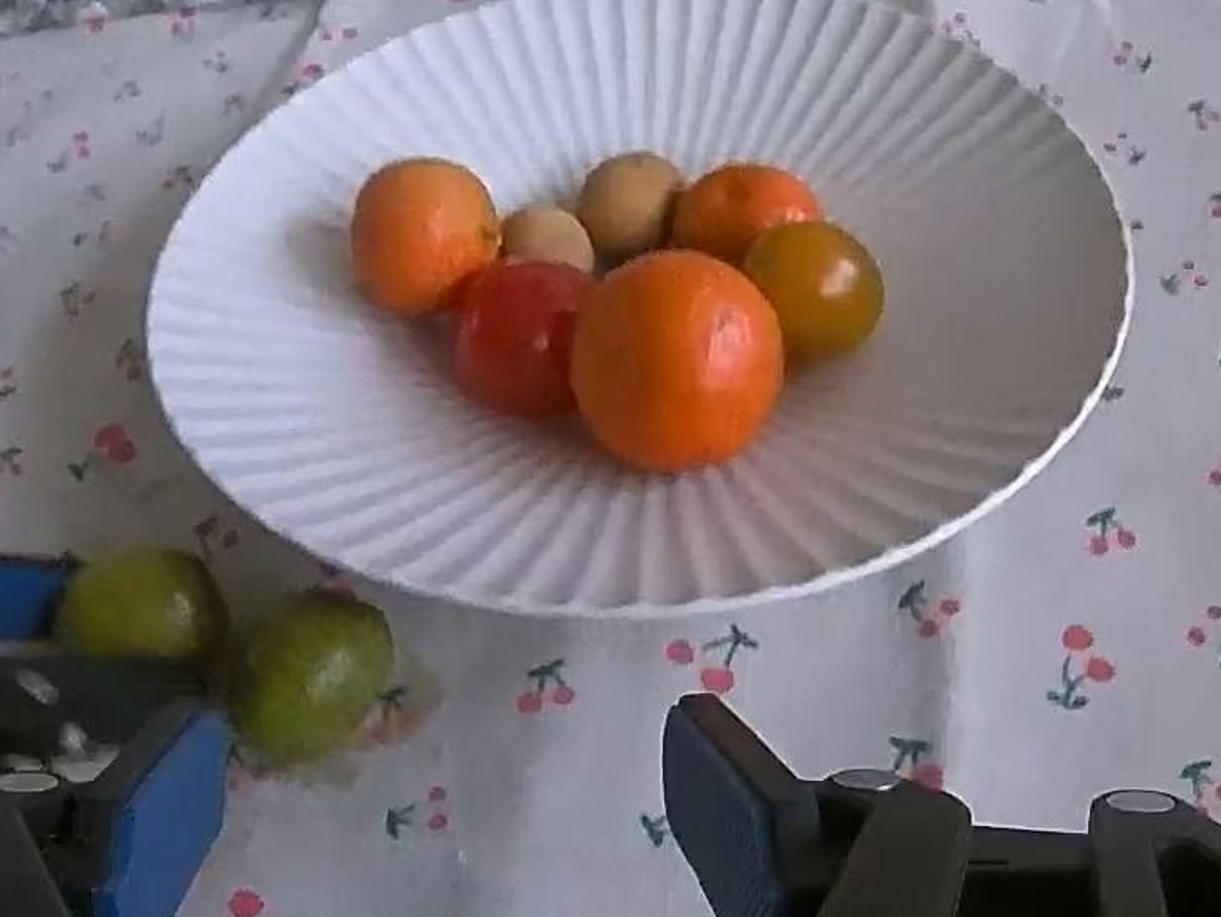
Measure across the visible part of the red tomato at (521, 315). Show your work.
Real size ≈ 3.3 cm
Opposite edges: (503, 415), (532, 259)
Size in pixels = √((532 − 503)² + (415 − 259)²) = 159 px
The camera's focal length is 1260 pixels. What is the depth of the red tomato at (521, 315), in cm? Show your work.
Depth = focal length × real size ÷ size in pixels = 1260 × 3.3 ÷ 159 = 26.2 cm
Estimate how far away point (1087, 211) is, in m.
0.244
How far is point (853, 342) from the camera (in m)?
0.255
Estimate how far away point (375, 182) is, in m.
0.281
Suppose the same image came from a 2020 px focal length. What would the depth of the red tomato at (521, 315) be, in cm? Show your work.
Depth = focal length × real size ÷ size in pixels = 2020 × 3.3 ÷ 159 = 41.9 cm
